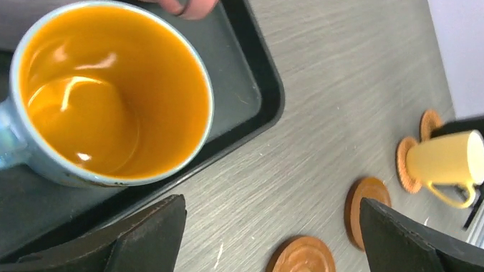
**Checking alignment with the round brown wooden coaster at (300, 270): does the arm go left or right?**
right

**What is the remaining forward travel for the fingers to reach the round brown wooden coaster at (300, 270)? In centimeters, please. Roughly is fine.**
5

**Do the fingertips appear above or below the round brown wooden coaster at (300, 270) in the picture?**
above

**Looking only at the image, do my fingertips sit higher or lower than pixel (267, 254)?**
higher

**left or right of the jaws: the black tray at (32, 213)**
left

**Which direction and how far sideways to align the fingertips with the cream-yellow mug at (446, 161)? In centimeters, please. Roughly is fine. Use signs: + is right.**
+27

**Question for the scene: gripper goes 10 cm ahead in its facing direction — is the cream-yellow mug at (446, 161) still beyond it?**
yes

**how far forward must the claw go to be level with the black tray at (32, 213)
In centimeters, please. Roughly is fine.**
2

